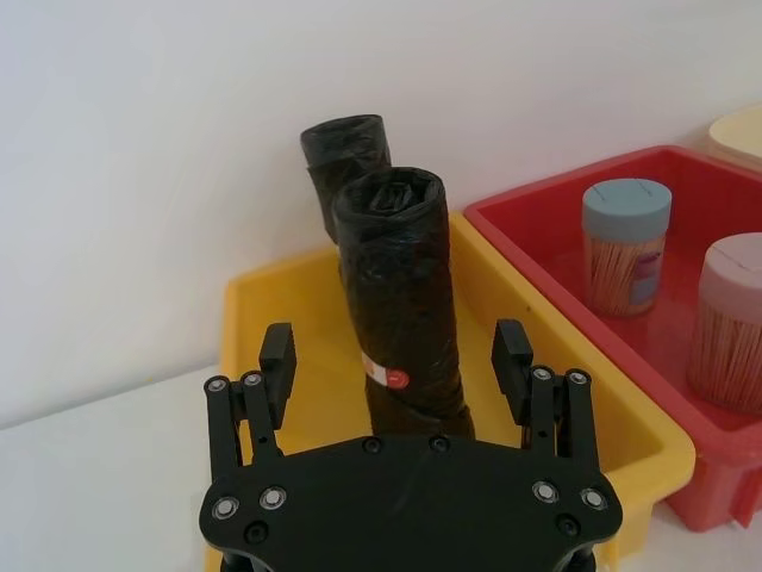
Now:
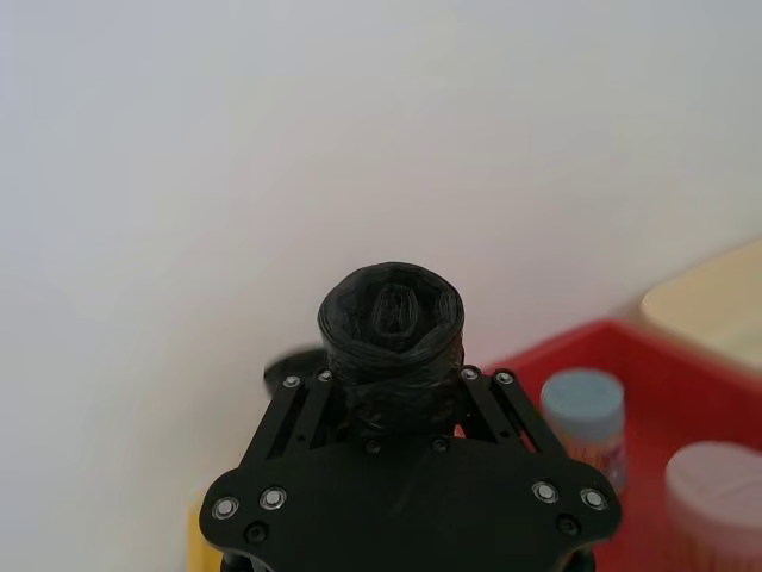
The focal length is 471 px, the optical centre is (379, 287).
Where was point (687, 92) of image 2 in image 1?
out of view
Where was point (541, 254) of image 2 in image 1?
[604, 59]
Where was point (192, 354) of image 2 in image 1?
[231, 120]
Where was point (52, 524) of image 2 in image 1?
[107, 275]
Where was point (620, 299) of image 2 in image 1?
[684, 128]
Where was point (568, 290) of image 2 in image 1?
[628, 107]
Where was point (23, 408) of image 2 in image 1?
[72, 154]
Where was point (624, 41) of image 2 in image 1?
out of view
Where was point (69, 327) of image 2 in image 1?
[110, 72]
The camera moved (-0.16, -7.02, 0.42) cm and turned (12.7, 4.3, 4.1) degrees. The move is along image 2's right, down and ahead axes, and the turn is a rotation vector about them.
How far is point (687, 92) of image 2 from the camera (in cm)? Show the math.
Same point in image 1: out of view, so can't triangulate
Depth by eye ≈ 38.8 cm
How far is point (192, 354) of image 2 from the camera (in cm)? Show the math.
Same point in image 1: (231, 120)
Lens distortion: small
Without the rotation = (231, 120) rotated by (-12.7, -4.3, -4.1) degrees = (192, 240)
Parallax in y = 240 - 354 = -114 px
Pixels from centre = 240 - 287 = -47 px
Depth = (focal length · move down - pixels from centre · move ahead) / parallax = (471 · (-7.02) - (-47) · 0.42) / (-114) = (-3306.42 - (-19.74)) / (-114) = -3286.68 / (-114) = 28.8 cm
